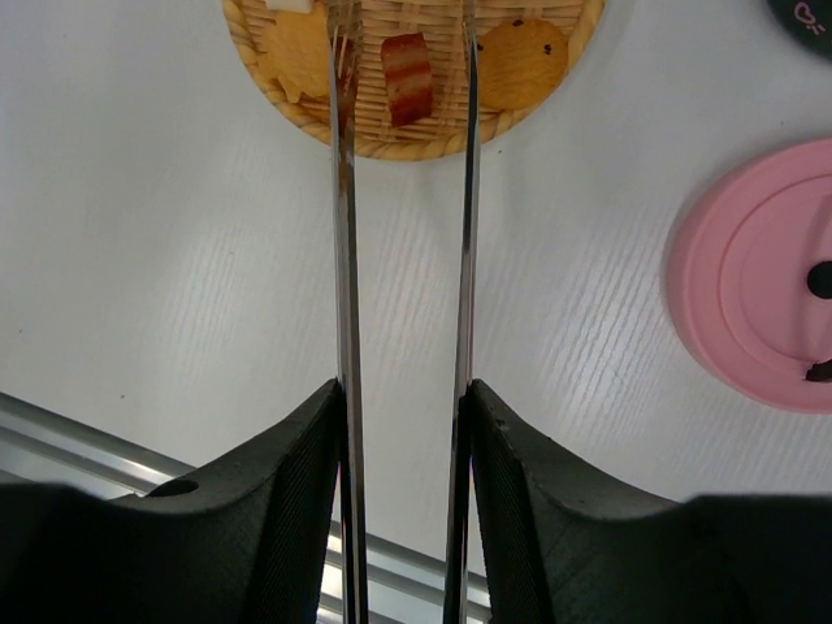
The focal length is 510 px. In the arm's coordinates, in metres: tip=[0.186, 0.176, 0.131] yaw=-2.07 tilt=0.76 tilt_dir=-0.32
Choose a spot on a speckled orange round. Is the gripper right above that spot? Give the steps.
Speckled orange round: at (520, 63)
Spot straight below the gripper: (444, 326)
Gap right in the picture: about 0.034 m
Gap up in the picture: about 0.119 m
Picture right, in the arm's axes = (cos(yaw), sin(yaw)) = (cos(-2.07), sin(-2.07)) = (-0.479, -0.878)
Picture up, in the arm's axes = (-sin(yaw), cos(yaw)) = (0.878, -0.479)
Move = gap right * picture right + gap up * picture up = 0.034 * (-0.479, -0.878) + 0.119 * (0.878, -0.479) = (0.088, -0.087) m
New position = tip + move = (0.186, 0.176) + (0.088, -0.087) = (0.274, 0.089) m
Distance to move = sqrt(0.088^2 + (-0.087)^2) = 0.124 m
Lined up (within 0.02 m)? 0.124 >= 0.02, so no
